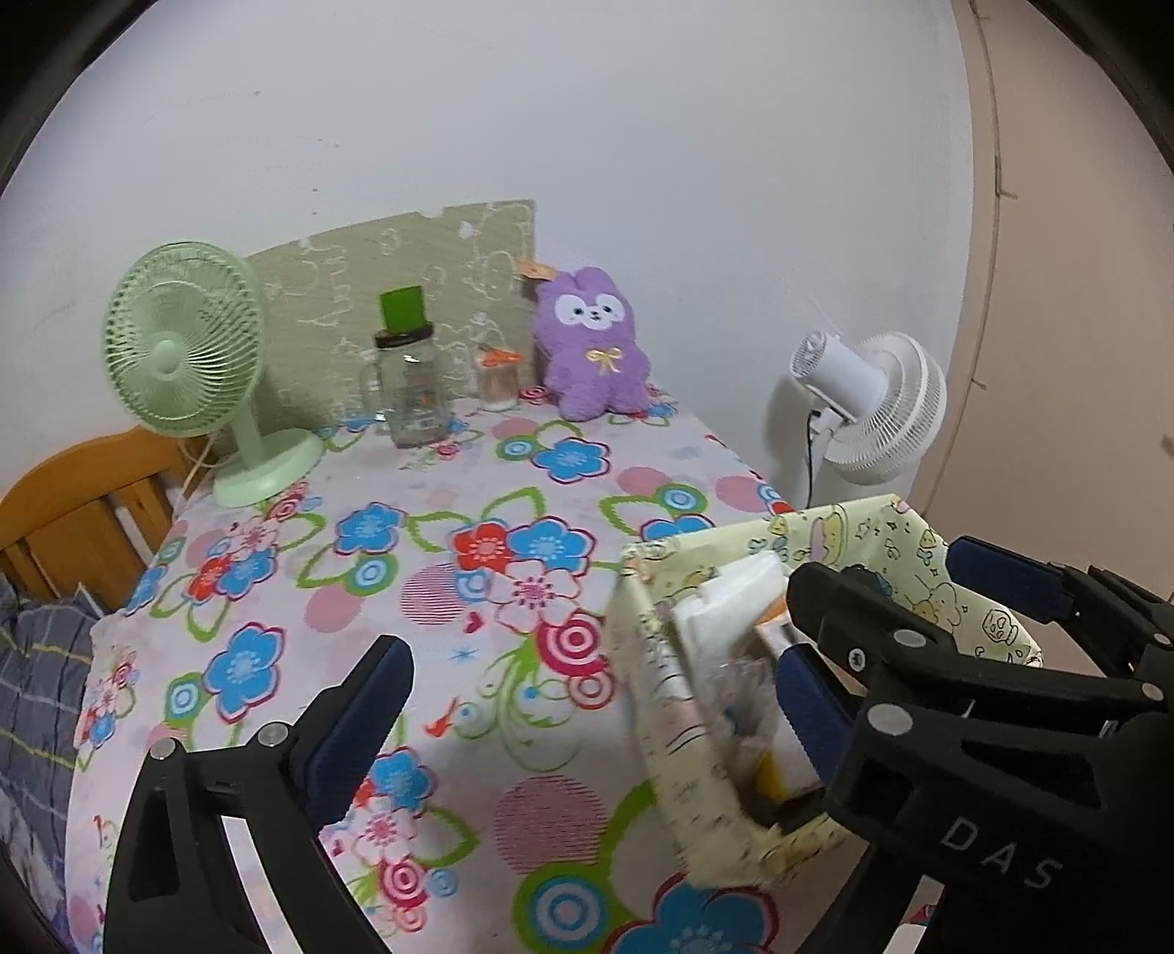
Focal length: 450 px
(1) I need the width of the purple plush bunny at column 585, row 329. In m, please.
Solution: 0.119 m.
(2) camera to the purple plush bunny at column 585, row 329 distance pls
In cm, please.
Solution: 53.2 cm.
